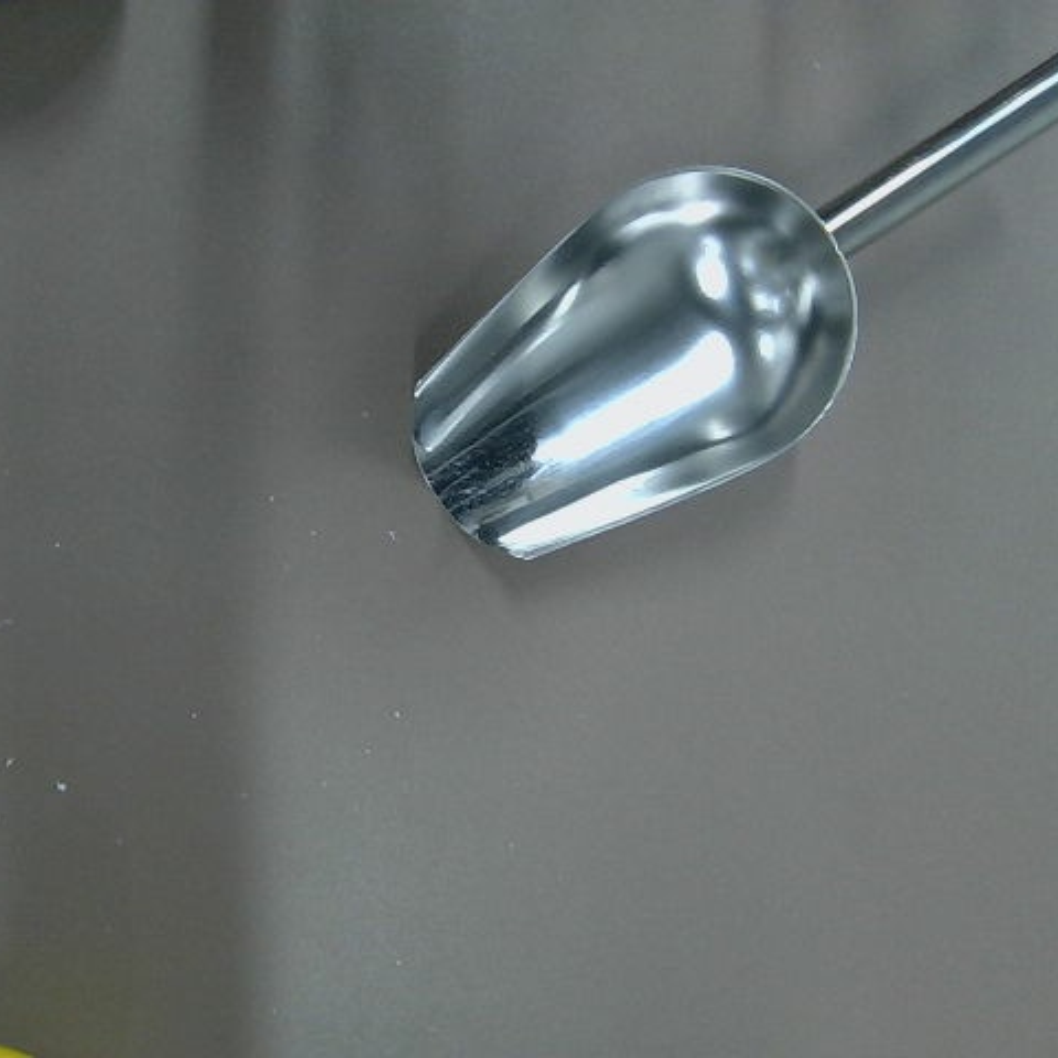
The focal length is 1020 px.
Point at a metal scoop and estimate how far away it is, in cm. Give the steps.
Pixel: (644, 364)
Opposite edges: (676, 172), (844, 380)
Span in the image = sqrt((844 - 676)^2 + (380 - 172)^2) = 267 px
Actual span ≈ 8.4 cm
Depth = focal length * actual span / span in the image = 1020 * 8.4 / 267 = 32.1 cm
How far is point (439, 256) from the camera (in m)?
0.354
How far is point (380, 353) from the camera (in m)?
0.353
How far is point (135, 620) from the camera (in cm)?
34.9
